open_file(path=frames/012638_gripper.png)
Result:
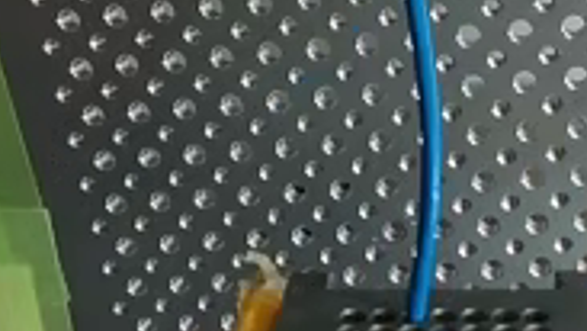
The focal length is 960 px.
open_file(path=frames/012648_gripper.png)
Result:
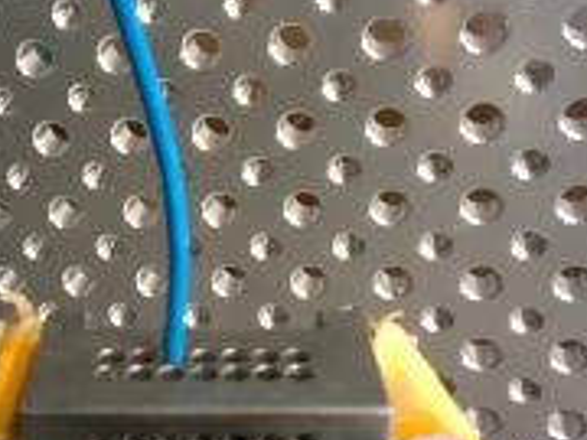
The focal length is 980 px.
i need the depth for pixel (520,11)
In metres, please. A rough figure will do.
0.21 m
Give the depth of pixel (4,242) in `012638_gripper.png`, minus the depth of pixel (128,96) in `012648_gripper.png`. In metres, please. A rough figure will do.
0.23 m
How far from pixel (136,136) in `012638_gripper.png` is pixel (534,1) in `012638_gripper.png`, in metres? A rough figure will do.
0.17 m
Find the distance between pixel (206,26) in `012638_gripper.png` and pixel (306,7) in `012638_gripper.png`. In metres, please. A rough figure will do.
0.04 m
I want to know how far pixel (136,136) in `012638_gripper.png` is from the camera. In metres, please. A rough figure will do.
0.42 m
